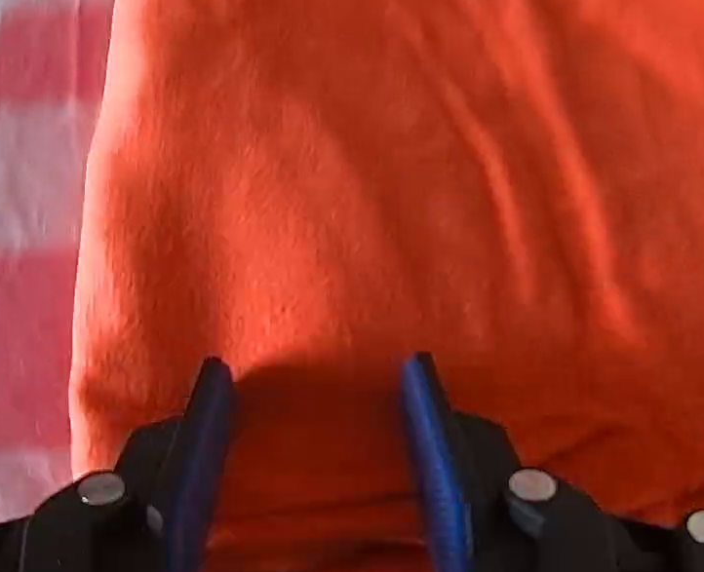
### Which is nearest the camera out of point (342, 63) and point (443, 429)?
point (443, 429)

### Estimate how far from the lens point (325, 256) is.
approximately 14.0 cm

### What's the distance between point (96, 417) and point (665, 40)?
approximately 23.3 cm

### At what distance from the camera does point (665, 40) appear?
approximately 20.1 cm

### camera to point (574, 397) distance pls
approximately 13.5 cm

